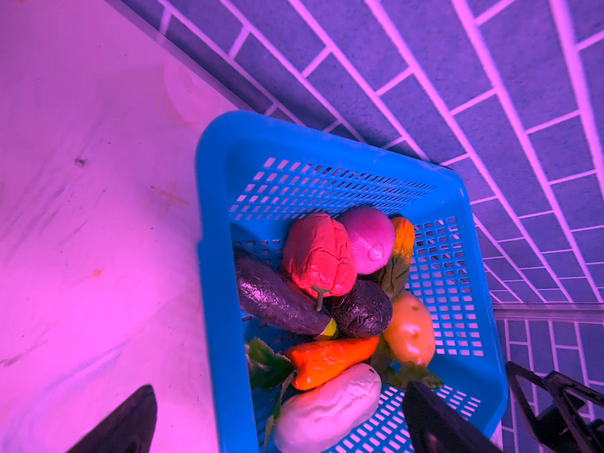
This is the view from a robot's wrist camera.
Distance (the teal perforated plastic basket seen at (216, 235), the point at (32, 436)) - 15.3cm
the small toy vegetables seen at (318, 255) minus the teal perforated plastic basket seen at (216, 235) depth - 9.1cm
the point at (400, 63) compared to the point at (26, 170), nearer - the point at (26, 170)
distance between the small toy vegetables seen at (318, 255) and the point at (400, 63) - 17.1cm
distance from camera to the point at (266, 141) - 15.1cm
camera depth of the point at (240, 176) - 17.1cm
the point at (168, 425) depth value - 16.5cm
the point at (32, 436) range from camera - 12.2cm
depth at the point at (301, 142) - 16.6cm
